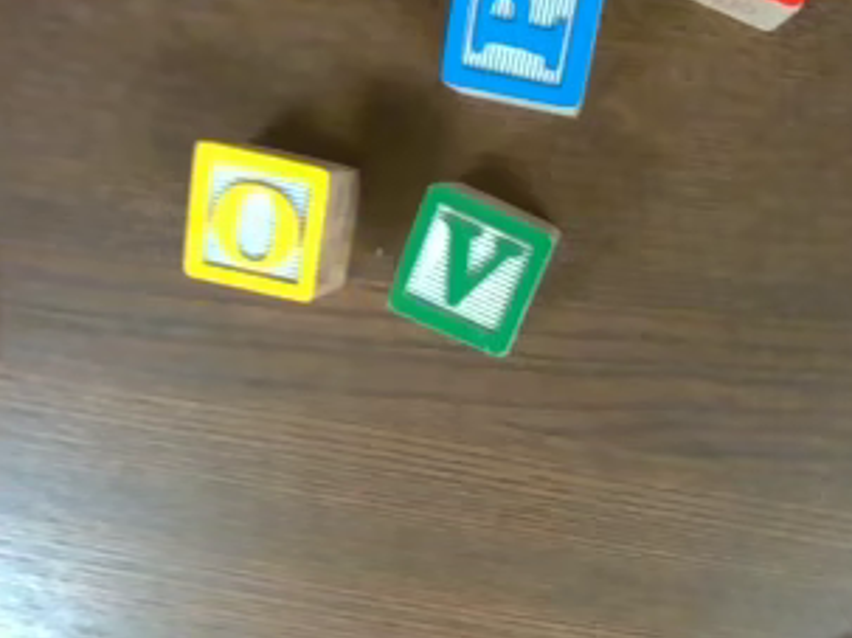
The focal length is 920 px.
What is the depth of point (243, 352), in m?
0.242
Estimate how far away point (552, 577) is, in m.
0.257
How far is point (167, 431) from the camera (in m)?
0.250
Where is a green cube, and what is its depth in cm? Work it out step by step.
Position in the image: (479, 243)
Edge pixels: (444, 331), (499, 199)
Apparent size = √((499 − 444)² + (331 − 199)²) = 143 px
True size ≈ 3.2 cm
Depth = focal length × true size / apparent size = 920 × 3.2 / 143 = 20.6 cm
